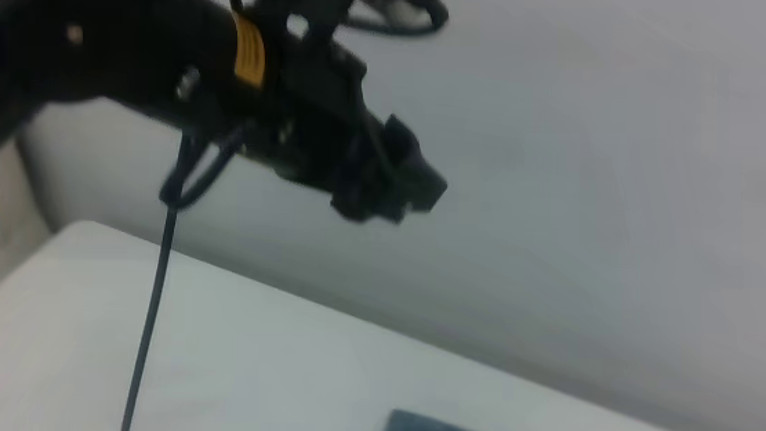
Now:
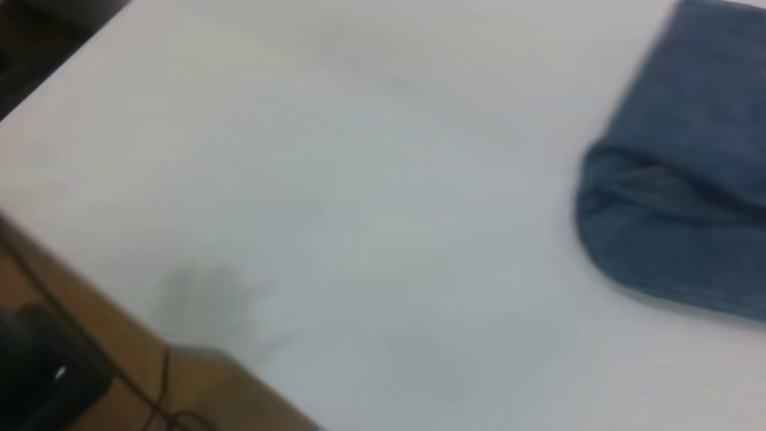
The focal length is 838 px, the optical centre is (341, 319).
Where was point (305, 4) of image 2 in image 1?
[38, 394]
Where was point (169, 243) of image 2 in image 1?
out of view
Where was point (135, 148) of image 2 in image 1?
out of view
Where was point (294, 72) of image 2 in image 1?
out of view
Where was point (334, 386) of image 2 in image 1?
out of view
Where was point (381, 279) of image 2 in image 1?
out of view
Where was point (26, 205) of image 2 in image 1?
out of view
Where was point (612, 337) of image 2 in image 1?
out of view
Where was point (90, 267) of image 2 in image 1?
out of view
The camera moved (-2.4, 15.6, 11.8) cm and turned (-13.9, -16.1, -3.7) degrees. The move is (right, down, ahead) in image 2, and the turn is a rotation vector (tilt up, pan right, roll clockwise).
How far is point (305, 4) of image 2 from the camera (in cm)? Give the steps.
Match in image 1: (38, 394)
Lens distortion: small
Without the rotation = (38, 394) rotated by (13.9, 16.1, 3.7) degrees = (287, 178)
Shift in y = 178 - 4 = 174 px
Pixels from centre = 178 - 319 = -141 px
Depth = (focal length * move down - pixels from centre * move ahead) / shift = (838 * 15.6 - (-141) * 11.8) / 174 = (13072.8 - (-1663.8)) / 174 = 14736.6 / 174 = 84.7 cm
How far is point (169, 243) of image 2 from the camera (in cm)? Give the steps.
Match in image 1: out of view, so can't triangulate
Estimated depth ~ 74.8 cm
